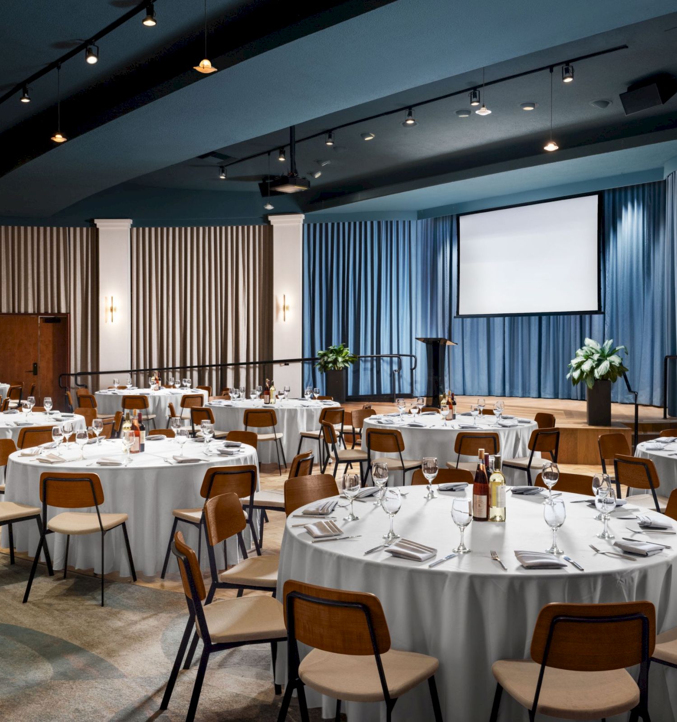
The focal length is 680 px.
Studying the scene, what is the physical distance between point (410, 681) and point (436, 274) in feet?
39.9

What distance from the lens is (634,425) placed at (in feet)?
29.2

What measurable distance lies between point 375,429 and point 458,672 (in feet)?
12.2

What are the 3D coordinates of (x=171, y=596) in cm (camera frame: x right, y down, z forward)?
(-103, 145, 423)

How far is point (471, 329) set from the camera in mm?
13805

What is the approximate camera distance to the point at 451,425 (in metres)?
6.51

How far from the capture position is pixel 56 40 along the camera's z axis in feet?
22.7

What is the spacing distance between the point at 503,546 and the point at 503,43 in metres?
4.70

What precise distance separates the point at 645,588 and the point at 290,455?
234 inches

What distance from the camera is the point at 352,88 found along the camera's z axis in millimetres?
6844

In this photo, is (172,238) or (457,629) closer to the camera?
(457,629)

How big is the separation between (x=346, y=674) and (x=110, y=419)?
6048 millimetres

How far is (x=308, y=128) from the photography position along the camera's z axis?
999 cm

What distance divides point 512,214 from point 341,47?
6.96m

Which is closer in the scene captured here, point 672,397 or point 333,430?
point 333,430

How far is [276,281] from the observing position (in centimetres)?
1356

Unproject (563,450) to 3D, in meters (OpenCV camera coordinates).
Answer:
(2.86, 1.13, 8.70)

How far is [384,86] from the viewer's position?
681 centimetres

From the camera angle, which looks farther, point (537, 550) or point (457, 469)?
point (457, 469)

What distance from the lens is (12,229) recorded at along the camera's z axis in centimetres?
1333

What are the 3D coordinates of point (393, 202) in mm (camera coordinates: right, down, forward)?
(1048, -3007, 12961)

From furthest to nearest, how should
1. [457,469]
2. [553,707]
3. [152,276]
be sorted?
[152,276], [457,469], [553,707]

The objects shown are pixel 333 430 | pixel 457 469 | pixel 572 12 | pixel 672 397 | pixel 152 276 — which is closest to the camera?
pixel 457 469
